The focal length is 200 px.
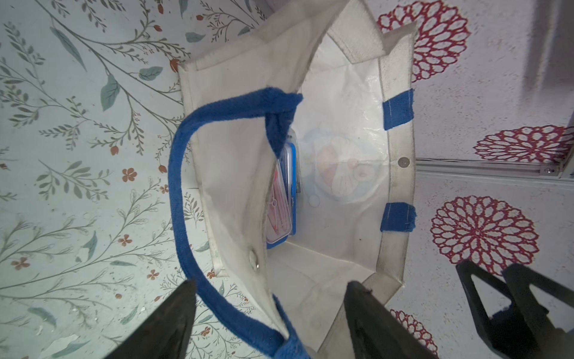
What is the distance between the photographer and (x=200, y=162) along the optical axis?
279 mm

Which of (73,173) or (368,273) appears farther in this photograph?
(368,273)

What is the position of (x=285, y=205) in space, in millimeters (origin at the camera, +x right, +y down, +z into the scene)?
(21, 47, 360)

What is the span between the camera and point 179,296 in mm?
82

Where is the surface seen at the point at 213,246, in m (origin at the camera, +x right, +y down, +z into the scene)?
(-0.100, 0.107, 0.335)

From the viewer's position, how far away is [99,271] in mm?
247

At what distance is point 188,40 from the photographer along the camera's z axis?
28.4 centimetres

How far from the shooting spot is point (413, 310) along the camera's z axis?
610mm

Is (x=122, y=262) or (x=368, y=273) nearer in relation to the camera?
(x=122, y=262)

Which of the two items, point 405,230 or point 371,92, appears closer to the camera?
point 371,92

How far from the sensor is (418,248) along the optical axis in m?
0.65

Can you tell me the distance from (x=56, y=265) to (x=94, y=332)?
9.6 centimetres

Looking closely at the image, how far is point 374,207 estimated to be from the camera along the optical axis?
1.025 ft

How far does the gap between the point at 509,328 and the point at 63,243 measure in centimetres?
49.8

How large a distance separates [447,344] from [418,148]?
0.52m

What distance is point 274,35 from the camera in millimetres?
148

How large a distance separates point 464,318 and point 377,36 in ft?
2.35
